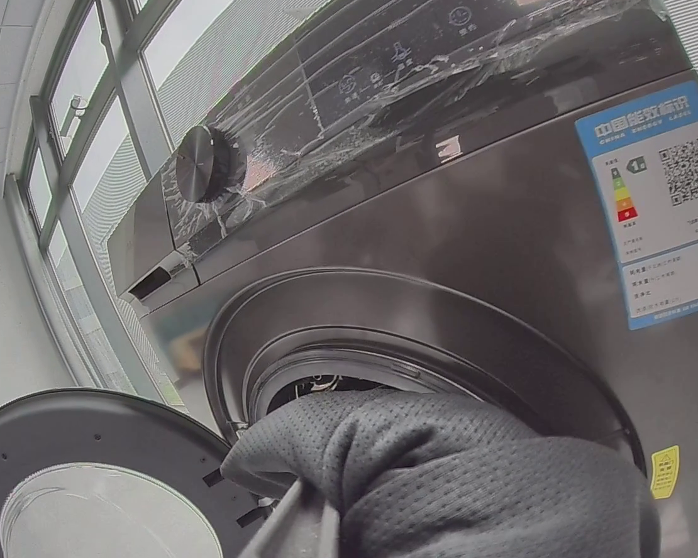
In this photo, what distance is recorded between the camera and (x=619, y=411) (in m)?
0.15

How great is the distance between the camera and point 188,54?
1154 millimetres

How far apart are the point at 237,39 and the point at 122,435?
1313 millimetres

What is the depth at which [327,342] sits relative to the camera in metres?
0.25

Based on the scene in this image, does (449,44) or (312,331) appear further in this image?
(312,331)

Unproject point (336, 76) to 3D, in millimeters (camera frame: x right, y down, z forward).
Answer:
(-7, -112, 163)

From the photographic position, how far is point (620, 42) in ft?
0.31

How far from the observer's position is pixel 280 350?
0.930 ft

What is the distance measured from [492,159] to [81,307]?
3494 millimetres

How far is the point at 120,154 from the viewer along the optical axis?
155.0 centimetres

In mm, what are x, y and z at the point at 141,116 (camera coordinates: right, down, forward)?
(-960, -746, 1255)

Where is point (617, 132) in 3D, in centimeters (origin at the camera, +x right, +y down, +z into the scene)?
(12.0, -6.5, 11.2)

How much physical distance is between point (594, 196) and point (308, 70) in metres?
0.17

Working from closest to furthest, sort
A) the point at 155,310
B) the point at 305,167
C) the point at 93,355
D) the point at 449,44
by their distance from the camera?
the point at 449,44 → the point at 305,167 → the point at 155,310 → the point at 93,355

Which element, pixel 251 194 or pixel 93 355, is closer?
pixel 251 194

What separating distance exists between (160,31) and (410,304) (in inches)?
71.22

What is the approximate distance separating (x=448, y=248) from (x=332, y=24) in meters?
0.14

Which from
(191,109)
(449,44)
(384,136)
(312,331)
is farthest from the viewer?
(191,109)

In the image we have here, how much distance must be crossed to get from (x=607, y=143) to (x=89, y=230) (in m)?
2.85

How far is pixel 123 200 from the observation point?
1.66 metres

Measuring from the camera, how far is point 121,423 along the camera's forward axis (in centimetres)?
30.6

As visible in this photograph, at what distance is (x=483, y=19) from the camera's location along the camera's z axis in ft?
0.38

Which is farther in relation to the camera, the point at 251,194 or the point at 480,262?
the point at 251,194
